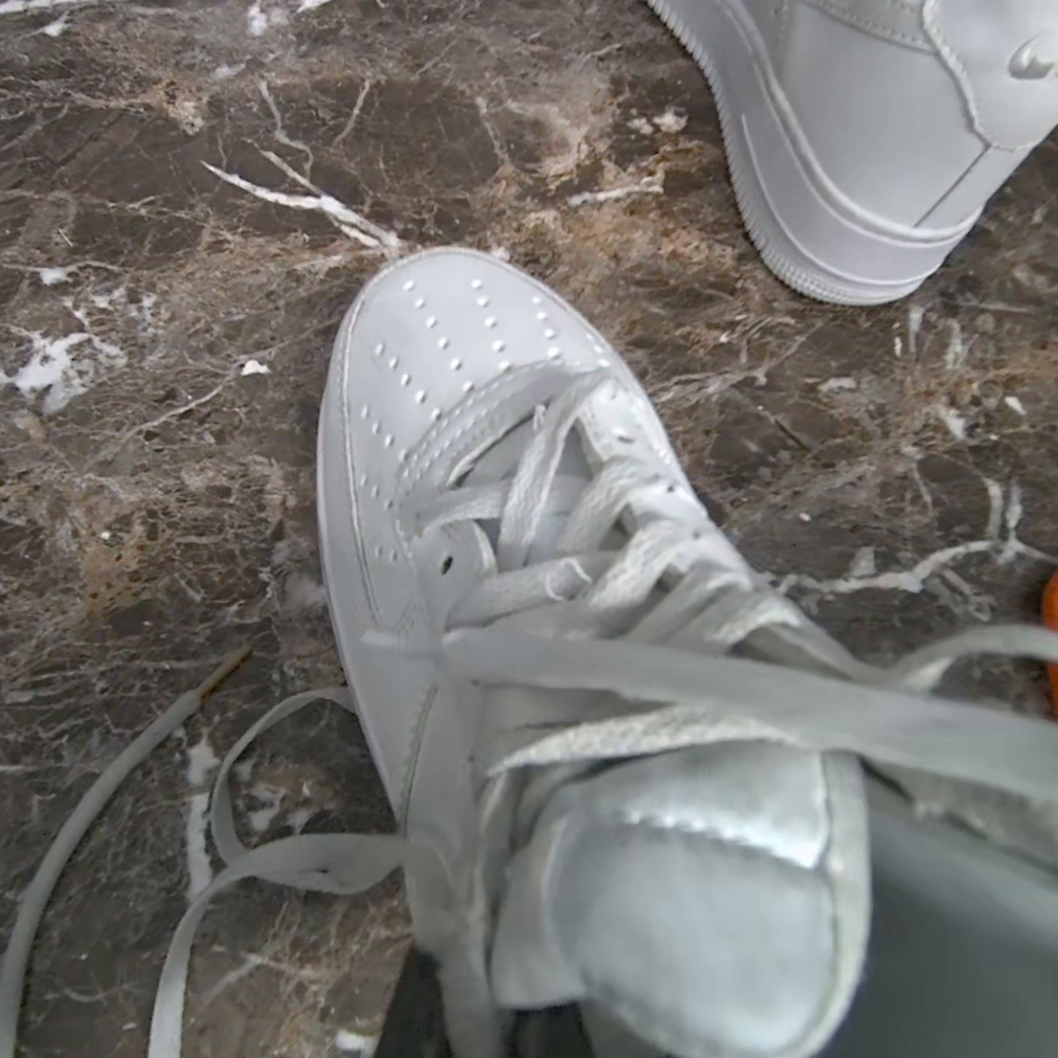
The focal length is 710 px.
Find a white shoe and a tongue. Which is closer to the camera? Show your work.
White shoe: pixel (892, 77), depth ≈ 21.7 cm
Tongue: pixel (682, 910), depth ≈ 7.5 cm
Depths: 7.5 < 21.7
Answer: tongue
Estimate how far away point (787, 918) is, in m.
0.075
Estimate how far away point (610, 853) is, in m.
0.078
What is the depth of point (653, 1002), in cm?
7.2
